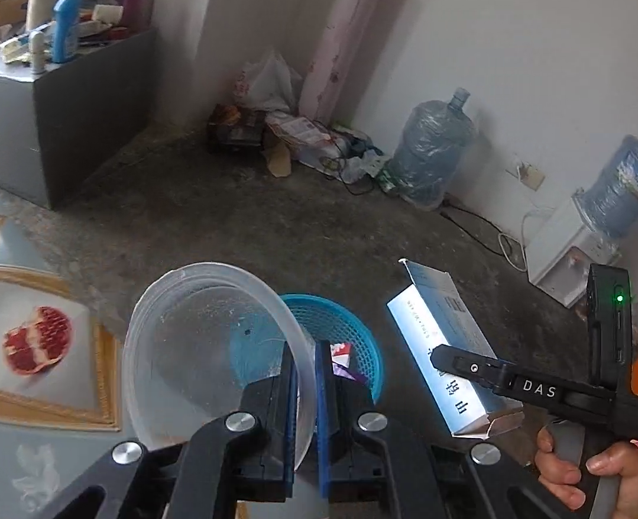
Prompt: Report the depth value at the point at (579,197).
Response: approx. 120.2 centimetres

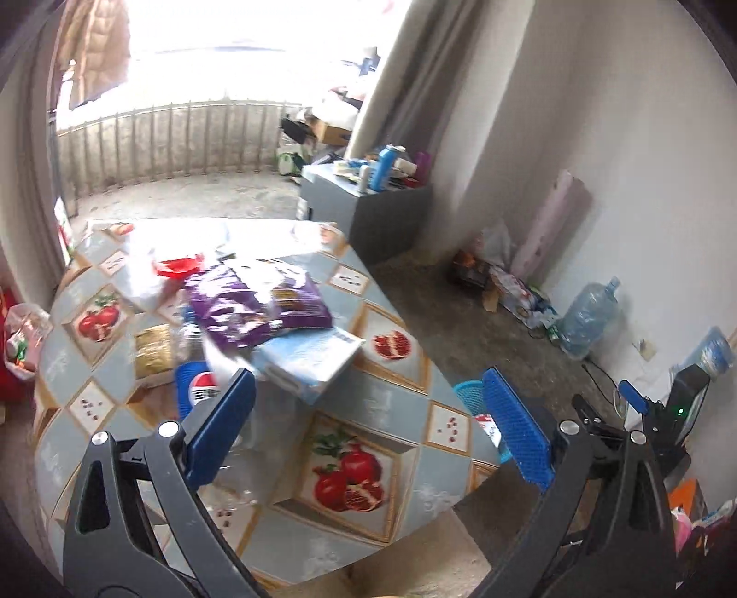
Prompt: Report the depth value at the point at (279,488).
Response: approx. 22.9 centimetres

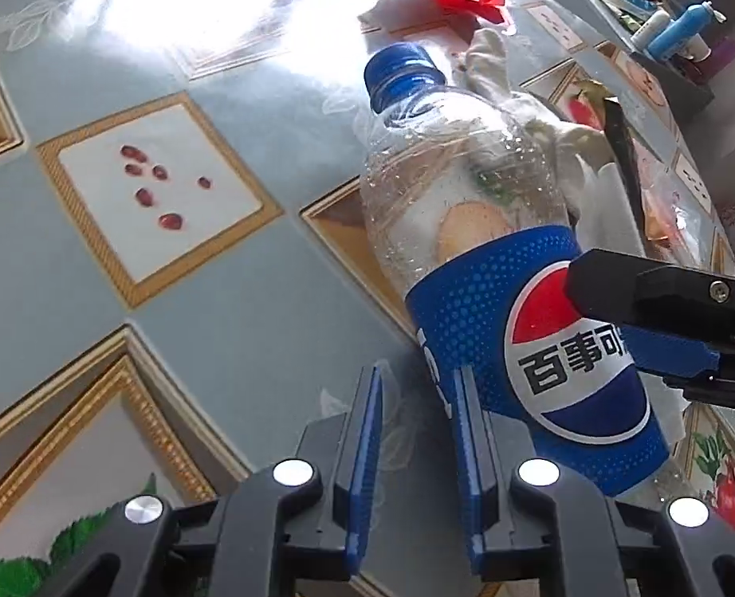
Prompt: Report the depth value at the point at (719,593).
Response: approx. 4.5 centimetres

